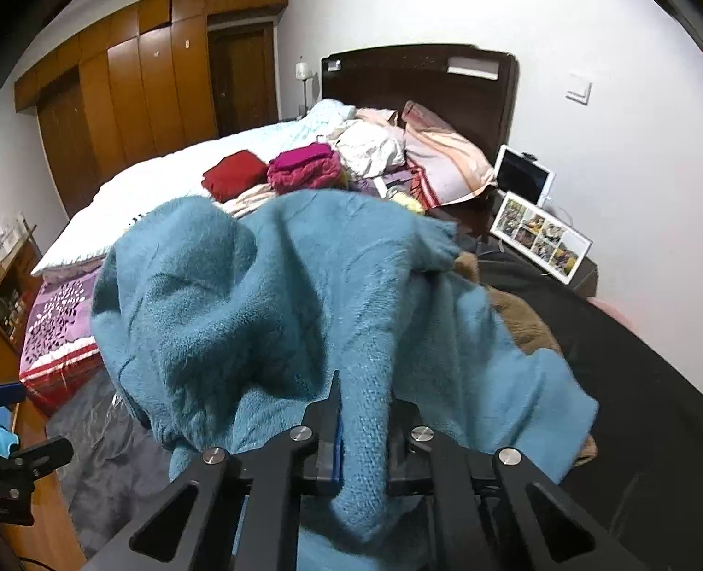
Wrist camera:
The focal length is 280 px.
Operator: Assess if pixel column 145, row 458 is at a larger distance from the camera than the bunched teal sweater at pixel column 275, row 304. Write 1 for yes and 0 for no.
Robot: 1
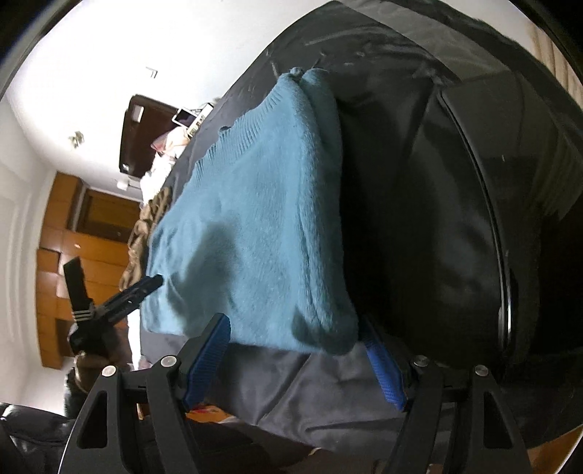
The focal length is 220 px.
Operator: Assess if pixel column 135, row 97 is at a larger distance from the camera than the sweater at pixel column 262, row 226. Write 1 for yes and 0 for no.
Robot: 1
